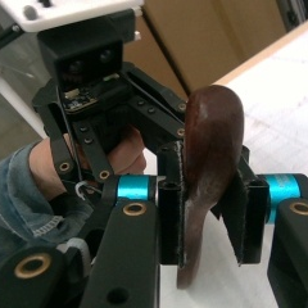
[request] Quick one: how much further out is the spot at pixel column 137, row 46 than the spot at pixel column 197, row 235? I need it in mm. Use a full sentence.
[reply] Relative to the spot at pixel column 197, row 235, the spot at pixel column 137, row 46 is further back by 1660 mm.
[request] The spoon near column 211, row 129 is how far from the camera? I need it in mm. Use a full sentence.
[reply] The spoon near column 211, row 129 appears at a camera distance of 77 mm.
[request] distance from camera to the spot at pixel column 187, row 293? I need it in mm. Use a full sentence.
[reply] The spot at pixel column 187, row 293 sits 216 mm from the camera.
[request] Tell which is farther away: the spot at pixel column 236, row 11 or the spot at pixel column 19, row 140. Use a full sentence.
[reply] Depth comparison of the spot at pixel column 236, row 11 and the spot at pixel column 19, row 140: the farther is the spot at pixel column 19, row 140.
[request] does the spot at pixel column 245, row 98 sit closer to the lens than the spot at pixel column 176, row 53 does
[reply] Yes
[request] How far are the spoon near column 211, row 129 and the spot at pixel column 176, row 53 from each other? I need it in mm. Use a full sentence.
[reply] As the crow flies, the spoon near column 211, row 129 to the spot at pixel column 176, row 53 is 1783 mm.
